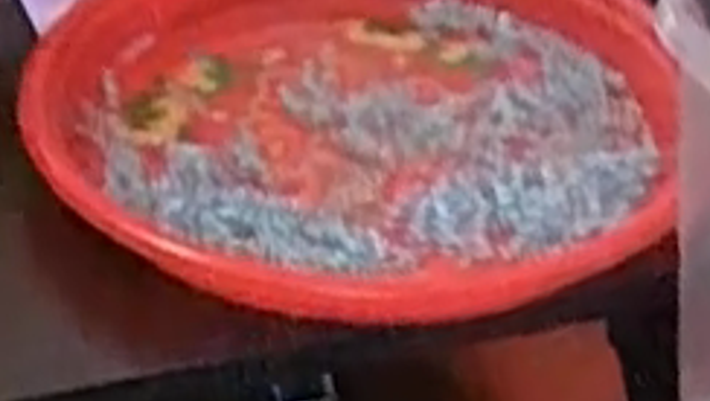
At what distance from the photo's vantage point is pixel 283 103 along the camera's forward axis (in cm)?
63.5

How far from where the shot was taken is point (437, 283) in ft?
1.793

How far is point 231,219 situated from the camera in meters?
0.564

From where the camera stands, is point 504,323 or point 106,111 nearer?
point 504,323

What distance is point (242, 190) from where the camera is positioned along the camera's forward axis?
57.6 centimetres

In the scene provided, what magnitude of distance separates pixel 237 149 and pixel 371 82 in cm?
6.8

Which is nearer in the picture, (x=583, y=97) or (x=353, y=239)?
(x=353, y=239)

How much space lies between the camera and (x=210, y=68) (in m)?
0.676

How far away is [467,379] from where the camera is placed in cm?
57.4

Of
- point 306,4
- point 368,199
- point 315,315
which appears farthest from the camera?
point 306,4

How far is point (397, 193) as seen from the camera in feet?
1.973

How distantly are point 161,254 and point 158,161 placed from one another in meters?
0.089

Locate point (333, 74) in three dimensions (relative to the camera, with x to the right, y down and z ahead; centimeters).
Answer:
(-0.9, -5.0, 66.3)

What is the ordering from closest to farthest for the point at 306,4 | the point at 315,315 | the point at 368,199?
1. the point at 315,315
2. the point at 368,199
3. the point at 306,4

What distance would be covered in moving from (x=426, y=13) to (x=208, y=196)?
6.10 inches

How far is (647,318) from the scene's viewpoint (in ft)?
1.844

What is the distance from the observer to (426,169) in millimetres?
611

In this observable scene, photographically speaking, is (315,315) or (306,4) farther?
(306,4)

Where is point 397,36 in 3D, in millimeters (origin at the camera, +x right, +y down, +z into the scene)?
(17, -67, 692)

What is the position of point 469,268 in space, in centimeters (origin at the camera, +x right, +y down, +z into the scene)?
(3.8, 2.3, 56.0)

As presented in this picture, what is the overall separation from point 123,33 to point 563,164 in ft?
0.620

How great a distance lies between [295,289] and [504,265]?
0.232 feet
